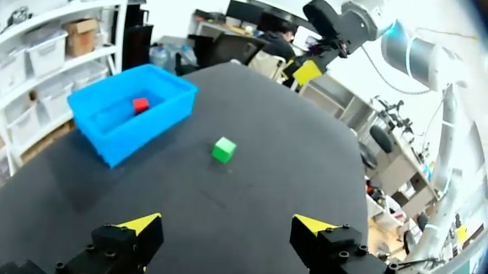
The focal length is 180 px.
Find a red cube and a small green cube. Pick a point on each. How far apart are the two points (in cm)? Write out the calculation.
Red cube: at (141, 104), depth ≈ 32.1 cm
Small green cube: at (223, 149), depth ≈ 31.1 cm
Gap in the image plane ≈ 19.0 cm
Depth gap = 32.1 - 31.1 = 1.0 cm
Total distance = √(gap in the image plane² + depth gap²) = √(19.0² + 1.0²) = 19.0 cm
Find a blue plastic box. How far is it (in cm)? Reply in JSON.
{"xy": [102, 107], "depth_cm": 31.4}
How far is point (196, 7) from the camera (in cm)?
187.5
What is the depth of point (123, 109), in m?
0.343
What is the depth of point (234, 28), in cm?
226.0
